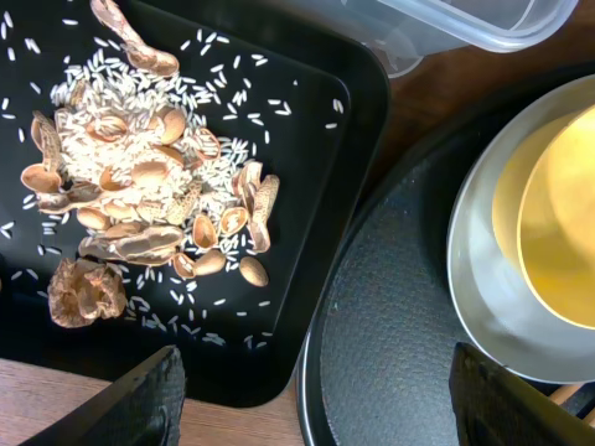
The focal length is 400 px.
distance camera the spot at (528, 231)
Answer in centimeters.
23.0

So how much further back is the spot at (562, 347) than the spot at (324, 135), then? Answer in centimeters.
3.5

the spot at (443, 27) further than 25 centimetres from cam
no

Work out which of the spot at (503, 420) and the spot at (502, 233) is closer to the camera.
spot at (503, 420)

